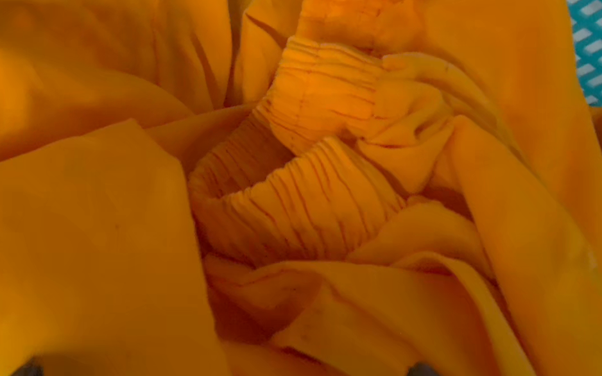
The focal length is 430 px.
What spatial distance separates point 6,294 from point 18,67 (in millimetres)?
50

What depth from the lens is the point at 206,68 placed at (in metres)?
0.178

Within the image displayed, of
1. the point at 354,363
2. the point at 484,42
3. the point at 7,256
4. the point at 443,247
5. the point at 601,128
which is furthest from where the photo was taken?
the point at 601,128

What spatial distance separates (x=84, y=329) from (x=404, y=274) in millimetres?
98

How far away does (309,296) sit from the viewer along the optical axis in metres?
0.144

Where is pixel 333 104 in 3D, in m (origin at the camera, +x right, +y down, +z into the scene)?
(0.011, -0.030, 0.165)

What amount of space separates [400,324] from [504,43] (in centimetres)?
13.4

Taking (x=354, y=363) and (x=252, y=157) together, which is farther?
(x=252, y=157)

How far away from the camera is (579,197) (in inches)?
8.40

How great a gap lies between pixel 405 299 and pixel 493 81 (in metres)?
0.114

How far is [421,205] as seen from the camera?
159 millimetres

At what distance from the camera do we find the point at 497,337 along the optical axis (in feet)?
0.475

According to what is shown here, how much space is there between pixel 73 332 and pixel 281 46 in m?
0.146

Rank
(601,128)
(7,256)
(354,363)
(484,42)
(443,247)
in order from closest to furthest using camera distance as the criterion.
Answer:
(7,256)
(354,363)
(443,247)
(484,42)
(601,128)

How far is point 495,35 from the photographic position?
207mm

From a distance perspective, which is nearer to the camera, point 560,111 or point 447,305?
point 447,305

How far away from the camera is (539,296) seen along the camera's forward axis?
15.6 cm

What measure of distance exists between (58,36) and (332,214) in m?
0.102

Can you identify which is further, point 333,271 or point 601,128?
point 601,128

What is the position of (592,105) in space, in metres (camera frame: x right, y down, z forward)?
(0.160, -0.046, 0.272)

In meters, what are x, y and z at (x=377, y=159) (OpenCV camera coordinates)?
(0.026, -0.010, 0.162)

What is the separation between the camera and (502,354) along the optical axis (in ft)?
0.469

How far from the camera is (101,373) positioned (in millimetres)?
99
